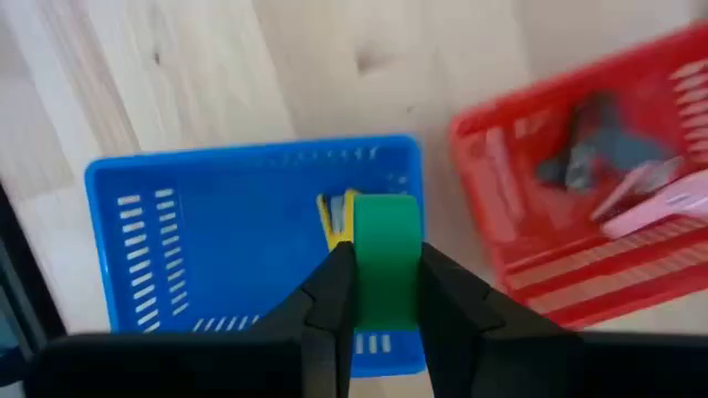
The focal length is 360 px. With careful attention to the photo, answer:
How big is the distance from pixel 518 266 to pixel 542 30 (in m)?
0.137

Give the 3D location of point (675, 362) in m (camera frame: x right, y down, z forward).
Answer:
(0.031, 0.016, 0.034)

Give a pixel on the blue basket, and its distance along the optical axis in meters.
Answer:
(189,222), 0.220 meters

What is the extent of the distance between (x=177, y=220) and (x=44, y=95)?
0.109 meters

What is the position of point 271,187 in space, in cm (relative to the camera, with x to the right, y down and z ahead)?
(-4.8, -0.6, 21.6)

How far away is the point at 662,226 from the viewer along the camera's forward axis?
0.672 ft

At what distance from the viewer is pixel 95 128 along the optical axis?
215 mm

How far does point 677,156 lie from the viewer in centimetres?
20.6

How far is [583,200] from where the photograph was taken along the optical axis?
21.1cm

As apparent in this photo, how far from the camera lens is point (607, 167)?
200 millimetres

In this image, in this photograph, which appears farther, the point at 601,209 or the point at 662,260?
the point at 601,209

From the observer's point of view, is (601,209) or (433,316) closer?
(433,316)

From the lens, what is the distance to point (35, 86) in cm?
21.4

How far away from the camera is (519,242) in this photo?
21.6 cm

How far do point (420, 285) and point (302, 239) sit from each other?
0.448 feet

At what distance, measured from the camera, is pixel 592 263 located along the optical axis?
207mm

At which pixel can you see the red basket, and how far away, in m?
[520,254], 0.217 m

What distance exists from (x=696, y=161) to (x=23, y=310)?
16.58 inches
